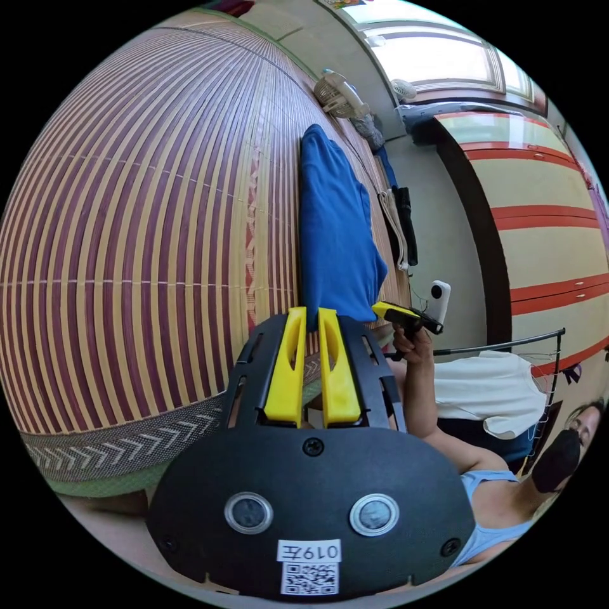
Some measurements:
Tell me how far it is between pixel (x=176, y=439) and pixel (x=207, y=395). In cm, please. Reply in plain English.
Somewhere around 5.7 centimetres.

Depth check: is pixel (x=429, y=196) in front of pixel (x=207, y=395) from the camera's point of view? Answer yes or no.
no

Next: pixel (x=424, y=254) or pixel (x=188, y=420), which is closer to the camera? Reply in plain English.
I'd say pixel (x=188, y=420).

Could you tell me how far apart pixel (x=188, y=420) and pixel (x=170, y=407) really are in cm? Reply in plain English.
2.2 centimetres

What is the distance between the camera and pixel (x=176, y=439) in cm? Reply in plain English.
Approximately 11.3 centimetres.

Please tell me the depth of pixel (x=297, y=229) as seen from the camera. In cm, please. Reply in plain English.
It's roughly 29.5 centimetres from the lens.

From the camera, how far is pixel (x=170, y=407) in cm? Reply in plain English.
Approximately 11.7 centimetres.

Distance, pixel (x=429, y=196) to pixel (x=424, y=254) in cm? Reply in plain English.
Close to 84.5 centimetres.

